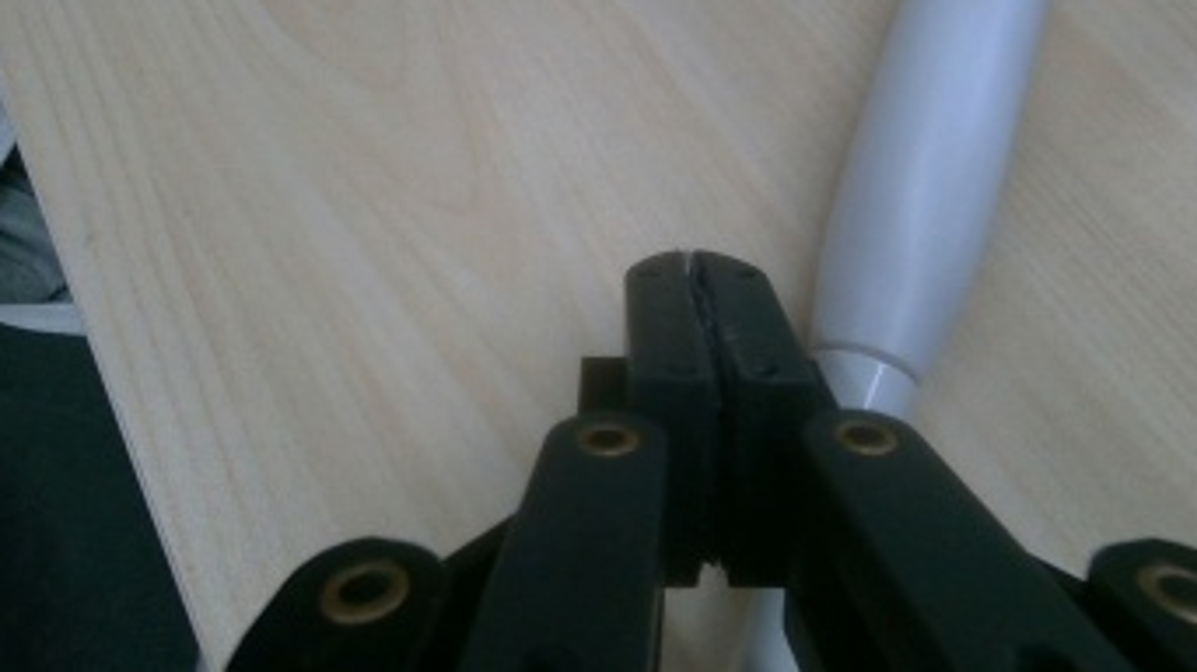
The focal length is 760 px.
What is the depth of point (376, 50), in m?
0.148
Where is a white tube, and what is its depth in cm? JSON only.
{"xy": [936, 141], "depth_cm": 12.1}
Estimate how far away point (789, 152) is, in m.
0.144
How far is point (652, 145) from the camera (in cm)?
14.3
